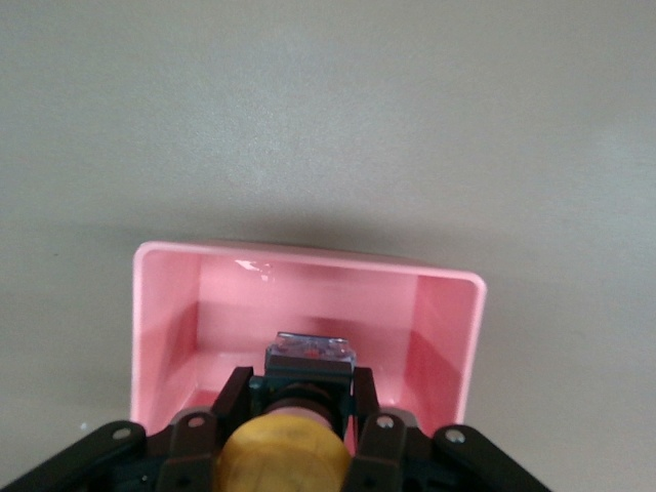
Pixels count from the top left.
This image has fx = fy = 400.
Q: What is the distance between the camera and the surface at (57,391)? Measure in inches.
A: 9.2 in or so.
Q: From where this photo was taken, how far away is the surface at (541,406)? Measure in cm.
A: Approximately 25.4 cm.
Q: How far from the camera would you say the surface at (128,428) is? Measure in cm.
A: Estimated at 11.1 cm.
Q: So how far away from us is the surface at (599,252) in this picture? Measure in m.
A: Close to 0.242 m.
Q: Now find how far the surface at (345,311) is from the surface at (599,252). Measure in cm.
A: They're about 16.0 cm apart.
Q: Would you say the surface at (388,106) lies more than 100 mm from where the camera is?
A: yes
